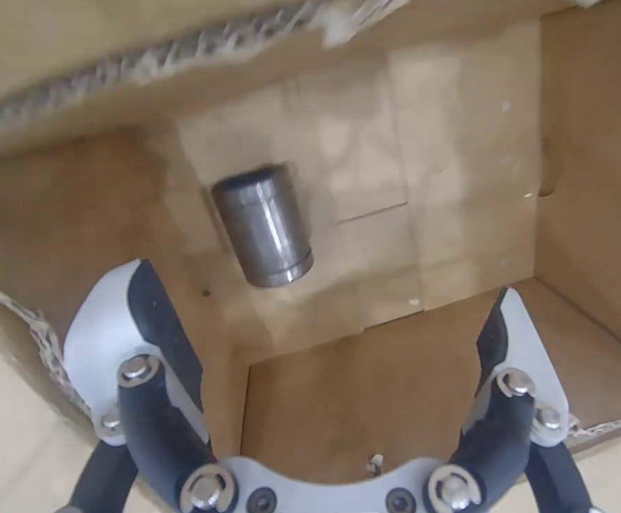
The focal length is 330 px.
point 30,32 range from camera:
6 cm
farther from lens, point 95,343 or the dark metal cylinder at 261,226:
The dark metal cylinder at 261,226
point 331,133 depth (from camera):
24 cm
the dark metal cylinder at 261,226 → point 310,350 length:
15 cm
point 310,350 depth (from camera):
31 cm
